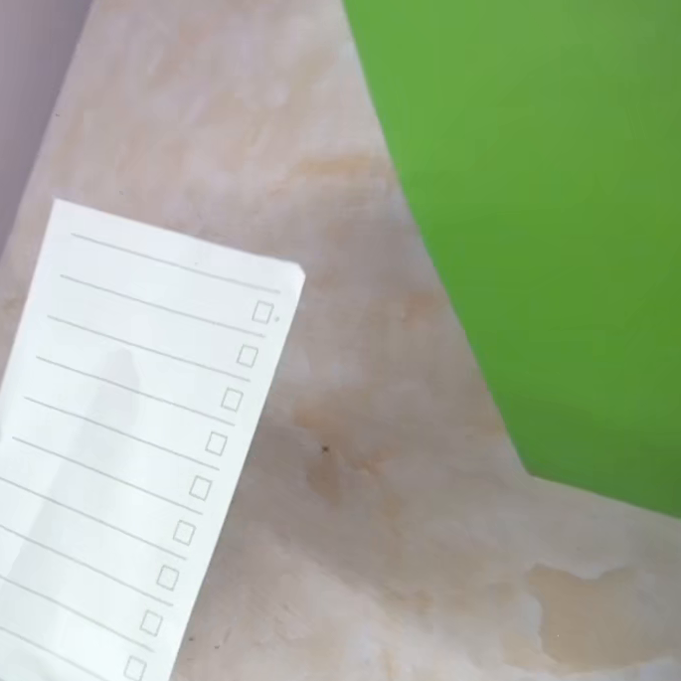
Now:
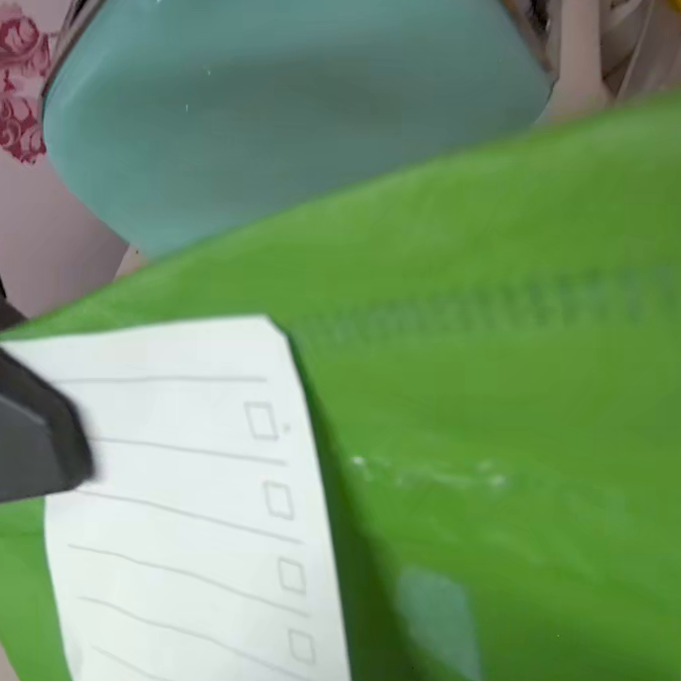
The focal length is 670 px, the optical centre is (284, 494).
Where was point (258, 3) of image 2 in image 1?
out of view
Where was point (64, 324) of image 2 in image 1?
moved
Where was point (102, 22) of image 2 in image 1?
out of view
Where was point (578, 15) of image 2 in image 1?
out of view
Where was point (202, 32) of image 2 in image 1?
out of view
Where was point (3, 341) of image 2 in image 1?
moved
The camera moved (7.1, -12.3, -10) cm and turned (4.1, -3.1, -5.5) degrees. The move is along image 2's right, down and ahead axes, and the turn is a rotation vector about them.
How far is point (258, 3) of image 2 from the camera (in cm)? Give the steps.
Match in image 1: out of view, so can't triangulate
Estimated depth ≈ 27.7 cm
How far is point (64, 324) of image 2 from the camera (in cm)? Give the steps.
Match in image 1: it moved, so can't triangulate
Estimated depth ≈ 10.7 cm
